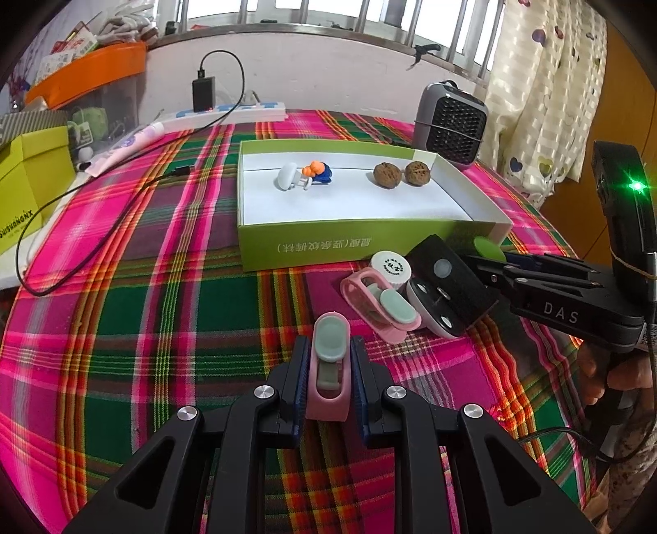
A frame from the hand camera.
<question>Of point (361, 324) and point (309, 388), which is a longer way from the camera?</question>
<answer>point (361, 324)</answer>
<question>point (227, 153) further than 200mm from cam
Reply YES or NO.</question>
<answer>YES</answer>
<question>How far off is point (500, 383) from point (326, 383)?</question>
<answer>118mm</answer>
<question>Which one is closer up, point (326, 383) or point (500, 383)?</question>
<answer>point (326, 383)</answer>
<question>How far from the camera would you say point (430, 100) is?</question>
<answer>271mm</answer>
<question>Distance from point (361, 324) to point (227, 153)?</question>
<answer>267mm</answer>
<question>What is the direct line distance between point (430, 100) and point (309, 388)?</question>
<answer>378mm</answer>
